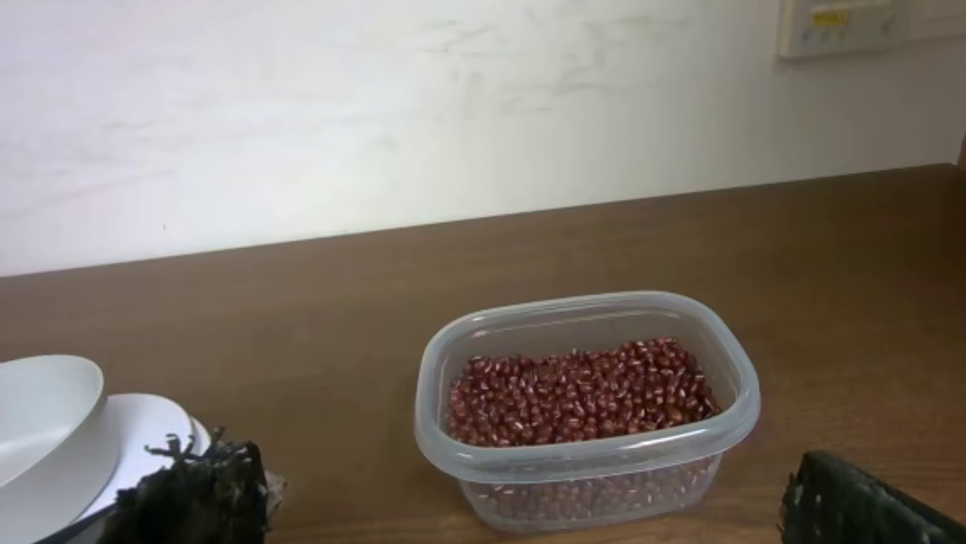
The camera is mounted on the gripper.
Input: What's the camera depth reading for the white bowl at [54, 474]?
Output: 23.7 cm
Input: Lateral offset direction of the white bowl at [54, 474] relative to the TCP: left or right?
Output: left
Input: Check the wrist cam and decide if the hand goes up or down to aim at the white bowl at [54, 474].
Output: down
